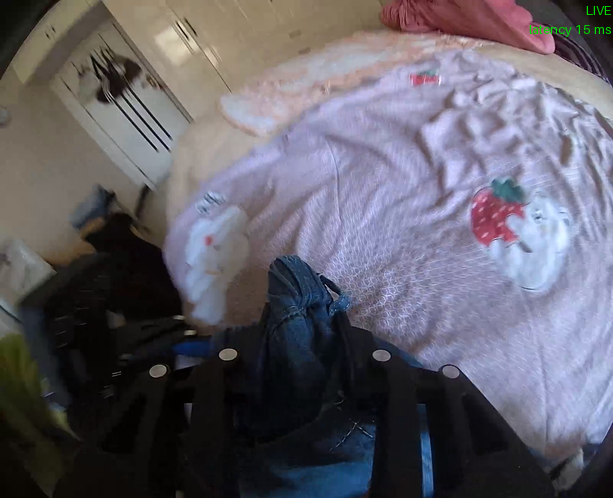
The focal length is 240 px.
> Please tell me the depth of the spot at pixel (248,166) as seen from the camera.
29.8 cm
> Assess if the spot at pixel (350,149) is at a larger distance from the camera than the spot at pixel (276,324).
Yes
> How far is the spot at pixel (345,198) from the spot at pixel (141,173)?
290.6 cm
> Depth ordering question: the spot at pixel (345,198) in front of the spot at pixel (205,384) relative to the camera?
No
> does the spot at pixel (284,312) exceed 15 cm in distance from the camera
No
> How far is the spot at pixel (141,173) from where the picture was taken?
217.1 cm
